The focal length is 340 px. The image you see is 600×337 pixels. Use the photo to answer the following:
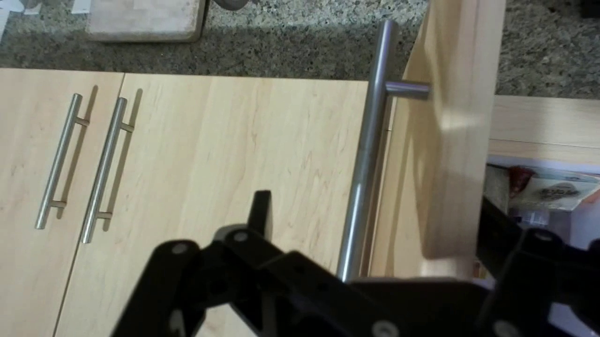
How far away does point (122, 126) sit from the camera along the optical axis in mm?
492

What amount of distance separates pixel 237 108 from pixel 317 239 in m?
0.199

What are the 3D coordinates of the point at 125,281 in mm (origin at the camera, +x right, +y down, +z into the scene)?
(-232, 148, 452)

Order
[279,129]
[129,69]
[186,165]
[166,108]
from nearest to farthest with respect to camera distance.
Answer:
[279,129]
[186,165]
[166,108]
[129,69]

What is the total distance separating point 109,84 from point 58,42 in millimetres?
728

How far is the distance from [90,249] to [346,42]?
614mm

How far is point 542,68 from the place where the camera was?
0.620 metres

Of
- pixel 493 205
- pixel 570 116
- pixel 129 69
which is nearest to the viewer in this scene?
pixel 493 205

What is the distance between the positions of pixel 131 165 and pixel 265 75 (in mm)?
411

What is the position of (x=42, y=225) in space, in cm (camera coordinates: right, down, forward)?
(-36.6, 8.0, 48.5)

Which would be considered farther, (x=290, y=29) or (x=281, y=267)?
(x=290, y=29)

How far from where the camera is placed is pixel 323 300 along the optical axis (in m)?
0.080

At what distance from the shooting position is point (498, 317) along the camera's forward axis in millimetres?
73

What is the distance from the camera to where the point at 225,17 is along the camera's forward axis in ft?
2.843

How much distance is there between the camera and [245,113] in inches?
17.42

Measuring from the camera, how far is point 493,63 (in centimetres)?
11.9

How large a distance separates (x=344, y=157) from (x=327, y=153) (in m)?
0.021

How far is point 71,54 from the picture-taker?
102.4 cm

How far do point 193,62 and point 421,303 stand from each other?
2.942 feet

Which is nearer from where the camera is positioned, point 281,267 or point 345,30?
point 281,267

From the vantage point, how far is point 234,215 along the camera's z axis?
418 mm

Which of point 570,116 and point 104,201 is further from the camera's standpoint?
point 104,201

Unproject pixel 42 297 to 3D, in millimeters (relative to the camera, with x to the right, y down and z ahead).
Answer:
(-371, 185, 492)
